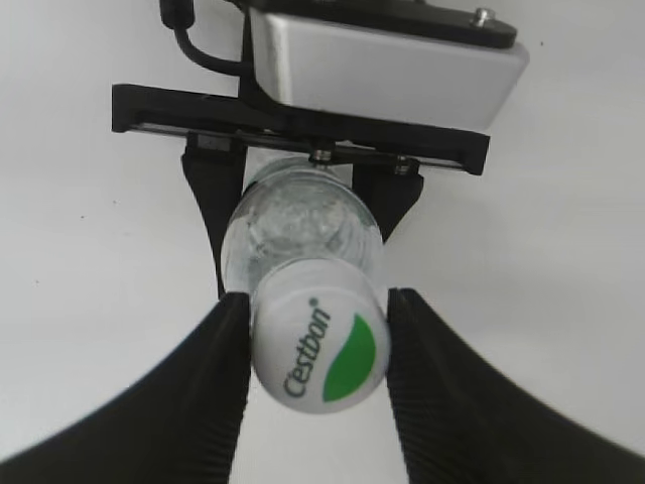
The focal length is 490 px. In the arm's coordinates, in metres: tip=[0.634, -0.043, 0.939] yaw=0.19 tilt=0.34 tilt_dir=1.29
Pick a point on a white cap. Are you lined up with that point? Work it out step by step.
White cap: pixel (320, 343)
Going straight down, the gripper lands at: (320, 327)
Gap right in the picture ≈ -0.004 m
Gap up in the picture ≈ 0.004 m
Picture right, in the arm's axes = (cos(yaw), sin(yaw)) = (cos(0.19), sin(0.19)) = (0.982, 0.189)
Picture up, in the arm's axes = (-sin(yaw), cos(yaw)) = (-0.189, 0.982)
Move = gap right × picture right + gap up × picture up = -0.004 × (0.982, 0.189) + 0.004 × (-0.189, 0.982) = (-0.005, 0.003) m
Target = tip + move = (0.634, -0.043) + (-0.005, 0.003) = (0.629, -0.040) m
Length of the move = √((-0.005)² + 0.003²) = 0.006 m
Lined up (within 0.02 m)? 0.006 < 0.02, so yes
